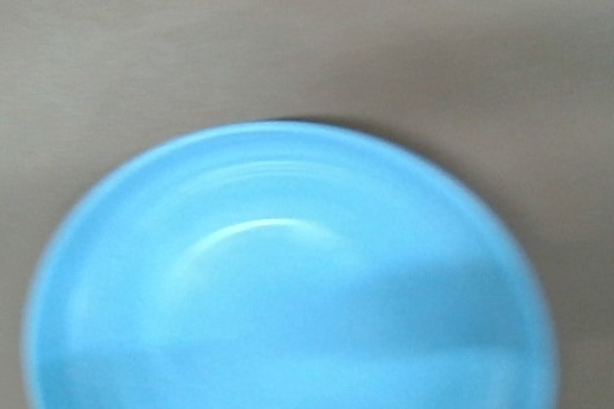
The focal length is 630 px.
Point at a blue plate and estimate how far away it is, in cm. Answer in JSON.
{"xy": [284, 271], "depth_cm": 24.7}
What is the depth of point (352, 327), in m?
0.251
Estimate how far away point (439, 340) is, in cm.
24.9
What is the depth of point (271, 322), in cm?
25.3
